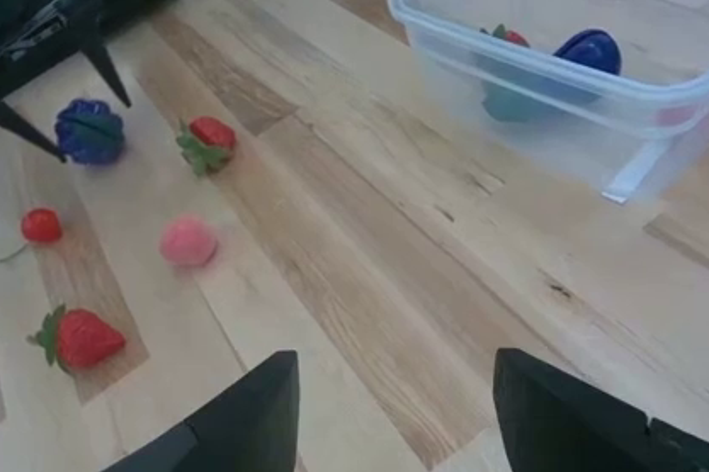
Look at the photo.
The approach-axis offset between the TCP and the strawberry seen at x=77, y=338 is 7 inches.
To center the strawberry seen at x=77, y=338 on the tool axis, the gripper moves 6 inches left and 3 inches down.
